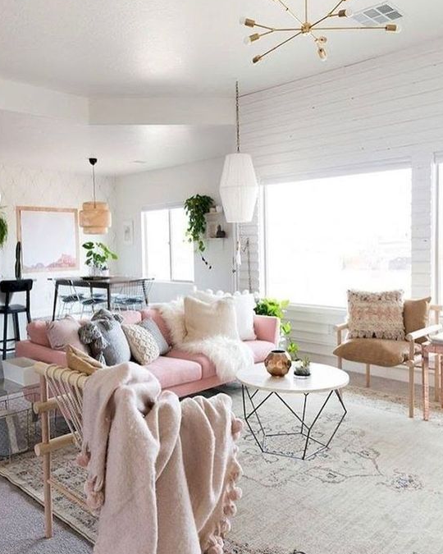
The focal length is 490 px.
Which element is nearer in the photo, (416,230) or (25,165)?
(416,230)

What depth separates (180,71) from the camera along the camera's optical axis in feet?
16.0

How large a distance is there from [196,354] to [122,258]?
5617 millimetres

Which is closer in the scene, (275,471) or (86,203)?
(275,471)

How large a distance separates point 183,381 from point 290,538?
5.57 ft

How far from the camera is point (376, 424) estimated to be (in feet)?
11.9

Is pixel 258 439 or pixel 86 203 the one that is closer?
pixel 258 439

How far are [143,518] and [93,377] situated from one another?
1.75 feet

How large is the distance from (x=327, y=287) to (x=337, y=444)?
2.52 metres

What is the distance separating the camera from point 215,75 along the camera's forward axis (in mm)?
5039

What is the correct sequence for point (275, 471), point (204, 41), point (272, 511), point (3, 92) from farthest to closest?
point (3, 92) > point (204, 41) > point (275, 471) > point (272, 511)

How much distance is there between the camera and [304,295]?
5.75 meters

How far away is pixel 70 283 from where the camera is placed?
6972 mm

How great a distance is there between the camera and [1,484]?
284 cm

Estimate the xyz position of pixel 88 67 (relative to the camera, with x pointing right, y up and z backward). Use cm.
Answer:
(-128, 200, -470)

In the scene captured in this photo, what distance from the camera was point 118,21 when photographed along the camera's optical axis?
3783 millimetres

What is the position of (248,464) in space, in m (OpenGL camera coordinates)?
(0.17, -1.15, -3.01)

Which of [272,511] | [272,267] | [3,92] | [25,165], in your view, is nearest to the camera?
[272,511]

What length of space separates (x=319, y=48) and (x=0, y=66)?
3.14 meters

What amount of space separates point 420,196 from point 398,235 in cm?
48

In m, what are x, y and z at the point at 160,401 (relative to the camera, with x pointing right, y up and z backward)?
(-0.23, -0.48, -1.88)

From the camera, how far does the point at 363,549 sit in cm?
215

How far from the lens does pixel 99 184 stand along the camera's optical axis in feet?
29.7
